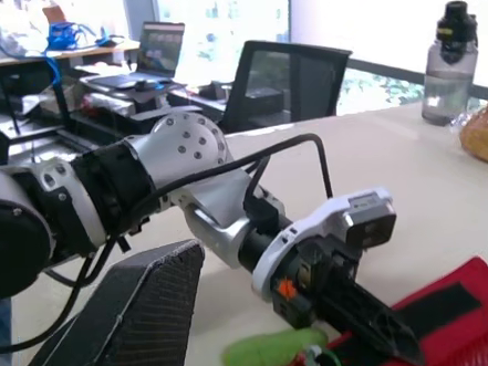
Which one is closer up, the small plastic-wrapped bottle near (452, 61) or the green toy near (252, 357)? green toy
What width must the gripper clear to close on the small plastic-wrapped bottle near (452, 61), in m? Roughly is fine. 0.08
